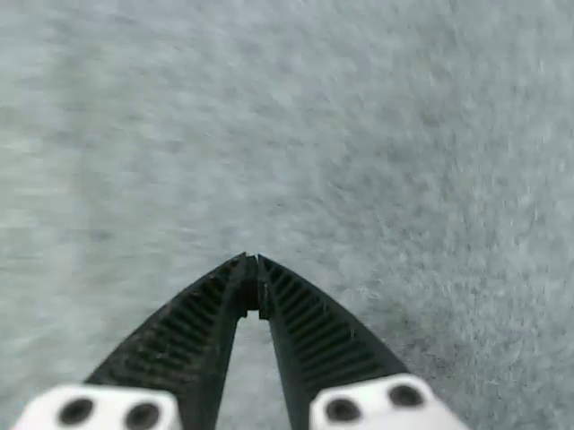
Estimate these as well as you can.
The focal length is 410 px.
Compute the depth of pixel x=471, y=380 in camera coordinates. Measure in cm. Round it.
approx. 21 cm

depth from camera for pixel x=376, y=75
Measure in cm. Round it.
approx. 22 cm

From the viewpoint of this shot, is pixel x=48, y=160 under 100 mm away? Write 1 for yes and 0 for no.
0

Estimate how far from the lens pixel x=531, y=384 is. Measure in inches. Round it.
approx. 8 in

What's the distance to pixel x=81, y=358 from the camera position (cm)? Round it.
approx. 19 cm

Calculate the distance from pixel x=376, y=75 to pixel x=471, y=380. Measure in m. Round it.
approx. 0.17 m

